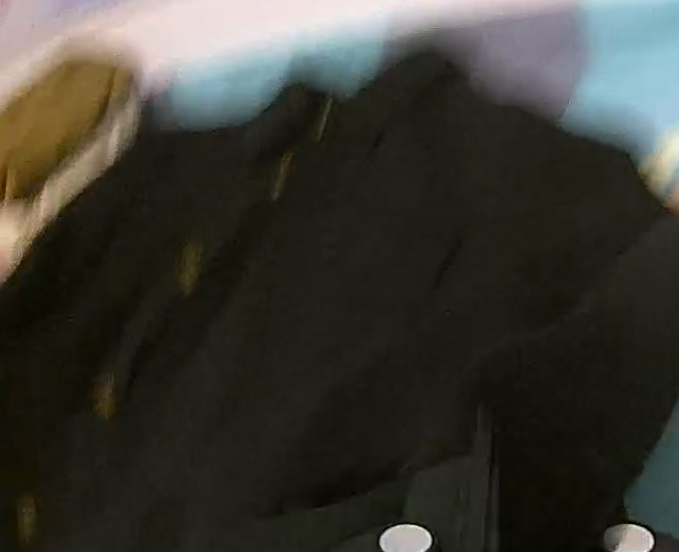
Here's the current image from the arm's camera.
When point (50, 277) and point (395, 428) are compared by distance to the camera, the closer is point (395, 428).
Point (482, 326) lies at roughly 26 centimetres from the camera.
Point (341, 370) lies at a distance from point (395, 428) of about 4 centimetres.
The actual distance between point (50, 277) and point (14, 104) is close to 27 centimetres.
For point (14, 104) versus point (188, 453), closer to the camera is point (188, 453).
